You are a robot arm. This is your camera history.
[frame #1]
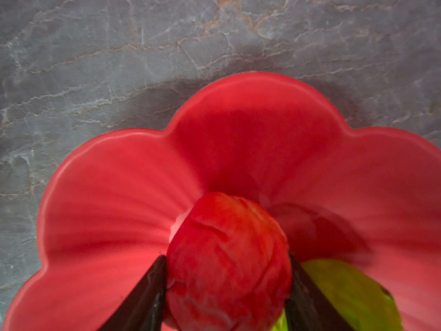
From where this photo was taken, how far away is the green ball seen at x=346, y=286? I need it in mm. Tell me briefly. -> Estimated at 98 millimetres.
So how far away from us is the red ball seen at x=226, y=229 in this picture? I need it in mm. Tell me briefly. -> Maybe 78 millimetres.
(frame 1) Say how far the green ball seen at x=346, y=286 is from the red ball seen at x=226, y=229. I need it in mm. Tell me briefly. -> Around 75 millimetres, point to point.
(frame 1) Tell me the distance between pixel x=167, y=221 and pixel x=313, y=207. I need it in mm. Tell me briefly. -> About 105 millimetres apart.
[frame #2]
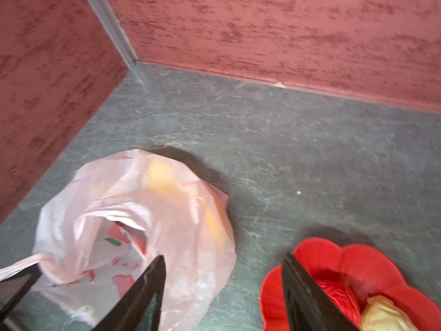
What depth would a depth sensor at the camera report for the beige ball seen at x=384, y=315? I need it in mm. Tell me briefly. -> 254 millimetres from the camera.
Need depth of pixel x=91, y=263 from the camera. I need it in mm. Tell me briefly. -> 318 millimetres from the camera.
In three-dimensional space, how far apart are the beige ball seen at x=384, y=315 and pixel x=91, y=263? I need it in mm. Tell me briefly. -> 445 millimetres or so.
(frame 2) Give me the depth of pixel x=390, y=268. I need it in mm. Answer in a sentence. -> I'd estimate 280 millimetres.
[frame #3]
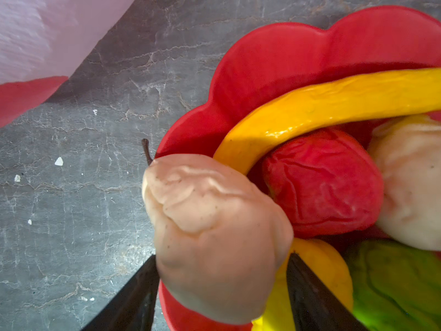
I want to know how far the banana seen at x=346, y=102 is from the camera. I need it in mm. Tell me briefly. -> About 109 millimetres from the camera.
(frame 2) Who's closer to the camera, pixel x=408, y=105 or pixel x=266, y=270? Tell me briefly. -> Pixel x=266, y=270, by the look of it.
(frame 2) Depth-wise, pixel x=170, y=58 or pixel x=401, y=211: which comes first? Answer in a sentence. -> Pretty sure it's pixel x=401, y=211.
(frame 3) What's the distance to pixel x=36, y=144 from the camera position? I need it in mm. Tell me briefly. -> Maybe 189 millimetres.
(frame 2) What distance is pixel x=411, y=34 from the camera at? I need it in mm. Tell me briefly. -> Depth: 350 millimetres.
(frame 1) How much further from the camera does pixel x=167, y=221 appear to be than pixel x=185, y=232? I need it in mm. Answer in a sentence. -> My estimate is 54 millimetres.
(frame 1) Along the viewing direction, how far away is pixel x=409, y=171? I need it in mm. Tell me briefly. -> Somewhere near 94 millimetres.
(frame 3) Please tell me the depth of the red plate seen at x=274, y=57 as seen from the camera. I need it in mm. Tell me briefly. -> Roughly 128 millimetres.
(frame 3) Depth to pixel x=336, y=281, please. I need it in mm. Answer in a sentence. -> That's 102 millimetres.
